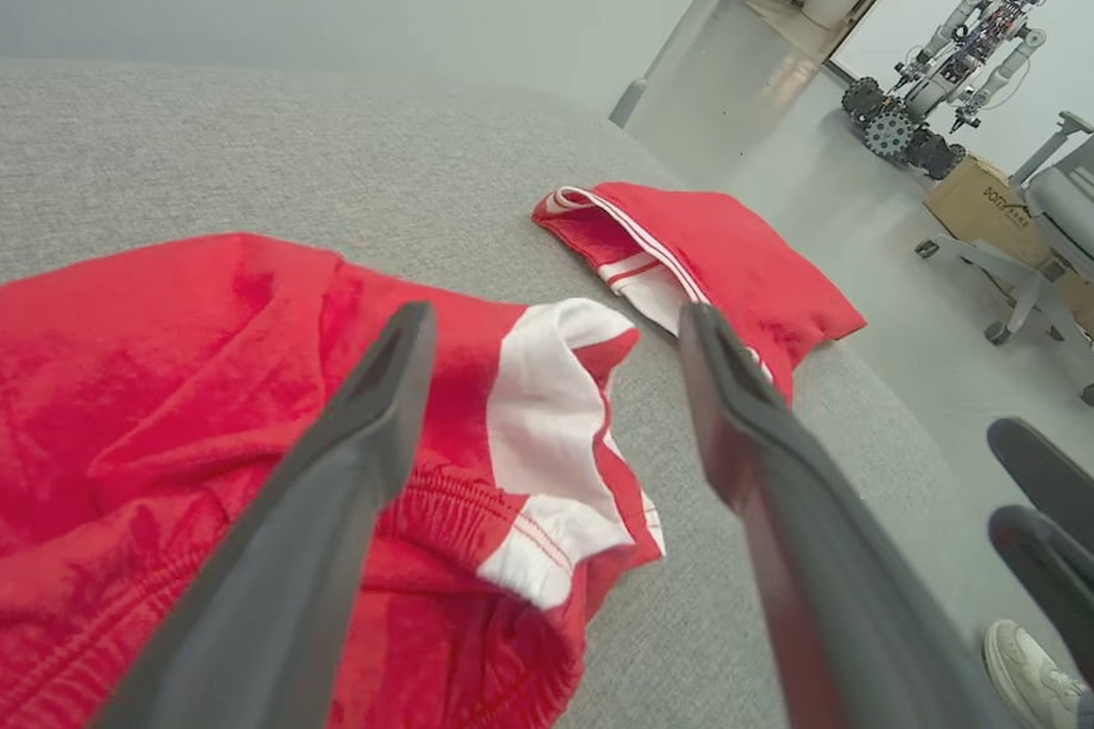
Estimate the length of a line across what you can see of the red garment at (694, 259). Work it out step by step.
Physical span ≈ 16.9 cm
Edges: (597, 187), (811, 347)
Apparent span = √((811 − 597)² + (347 − 187)²) = 267 px
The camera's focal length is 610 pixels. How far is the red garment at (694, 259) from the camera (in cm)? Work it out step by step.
Distance = focal length × physical span ÷ apparent span = 610 × 16.9 ÷ 267 = 38.6 cm
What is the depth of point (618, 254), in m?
0.345
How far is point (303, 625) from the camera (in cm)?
6.3
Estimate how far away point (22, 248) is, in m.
0.188
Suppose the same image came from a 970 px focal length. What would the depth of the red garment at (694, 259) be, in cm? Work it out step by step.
Distance = focal length × physical span ÷ apparent span = 970 × 16.9 ÷ 267 = 61.4 cm
